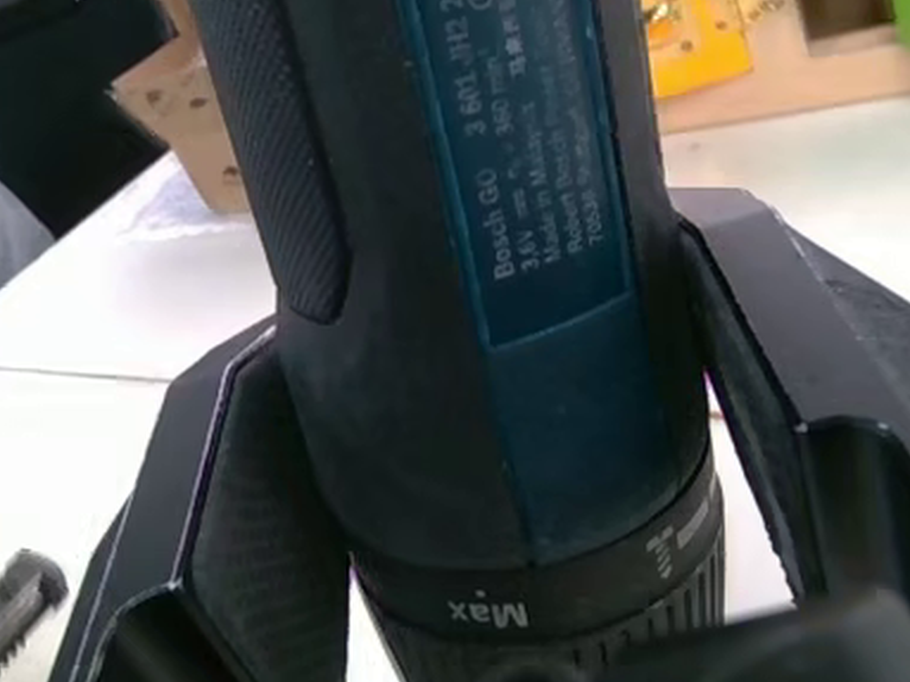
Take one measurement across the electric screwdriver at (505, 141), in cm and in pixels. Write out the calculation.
True size ≈ 3.0 cm
Edge pixels: (249, 188), (651, 116)
Apparent size = sqrt((651 - 249)^2 + (188 - 116)^2) = 408 px
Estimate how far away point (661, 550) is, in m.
0.077
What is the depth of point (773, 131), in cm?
41.3
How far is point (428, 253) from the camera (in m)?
0.064
